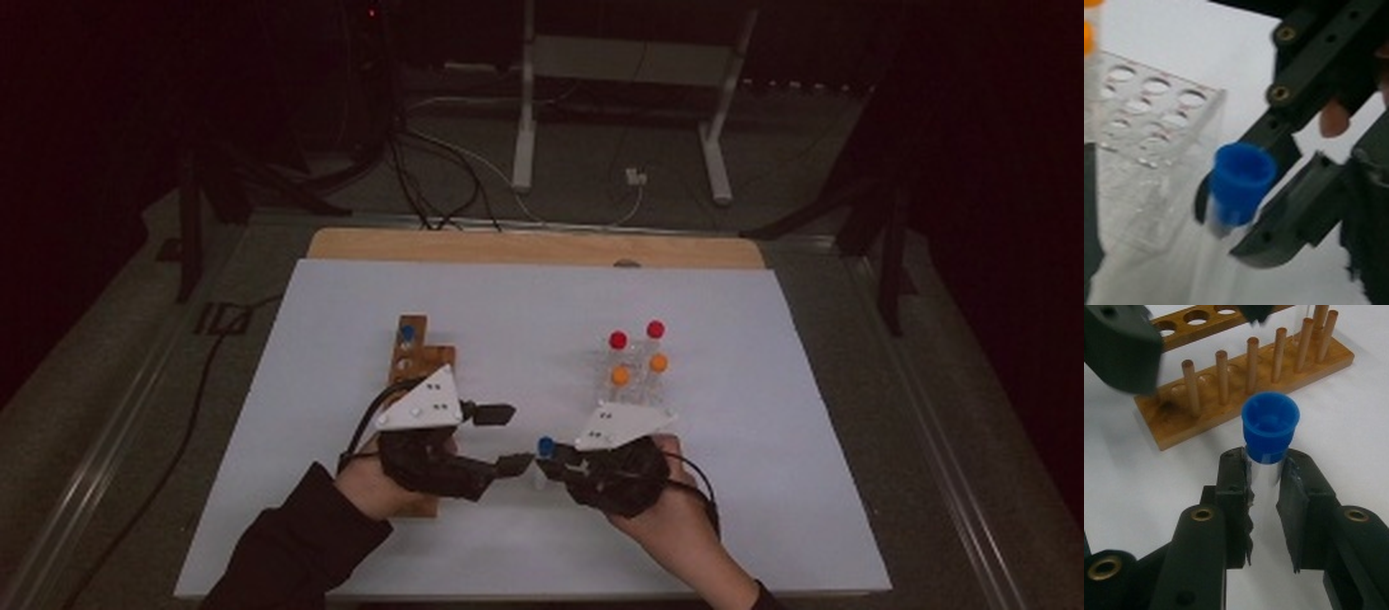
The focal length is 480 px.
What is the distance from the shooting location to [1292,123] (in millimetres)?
161

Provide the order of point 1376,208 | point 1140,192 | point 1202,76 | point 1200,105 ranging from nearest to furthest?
point 1376,208 → point 1140,192 → point 1200,105 → point 1202,76

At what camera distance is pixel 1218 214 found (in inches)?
5.33

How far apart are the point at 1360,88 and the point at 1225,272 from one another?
3.30 inches

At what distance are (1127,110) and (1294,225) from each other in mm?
162

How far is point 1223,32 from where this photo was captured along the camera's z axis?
492mm

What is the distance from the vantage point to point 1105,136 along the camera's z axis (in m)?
0.252

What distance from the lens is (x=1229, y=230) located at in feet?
0.460

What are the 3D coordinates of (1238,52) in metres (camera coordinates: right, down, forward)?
(0.001, -0.095, 0.469)

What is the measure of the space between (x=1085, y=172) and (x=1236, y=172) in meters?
0.047

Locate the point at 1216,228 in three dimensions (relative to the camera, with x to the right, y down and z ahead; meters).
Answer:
(-0.006, 0.022, 0.141)

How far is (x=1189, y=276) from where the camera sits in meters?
0.278

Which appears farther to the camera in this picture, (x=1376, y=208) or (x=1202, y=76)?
(x=1202, y=76)

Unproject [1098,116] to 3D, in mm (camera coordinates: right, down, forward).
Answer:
(-77, -20, 262)

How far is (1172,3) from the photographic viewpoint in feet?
1.705

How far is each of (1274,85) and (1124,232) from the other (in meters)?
0.170

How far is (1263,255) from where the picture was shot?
0.141 meters

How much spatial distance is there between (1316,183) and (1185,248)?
0.169m

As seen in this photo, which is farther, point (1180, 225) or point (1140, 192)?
point (1180, 225)

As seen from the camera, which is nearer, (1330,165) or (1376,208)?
(1376,208)

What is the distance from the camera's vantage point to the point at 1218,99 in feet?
0.959

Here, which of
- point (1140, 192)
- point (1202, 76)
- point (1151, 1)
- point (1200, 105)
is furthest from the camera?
point (1151, 1)

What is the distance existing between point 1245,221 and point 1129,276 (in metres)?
0.156
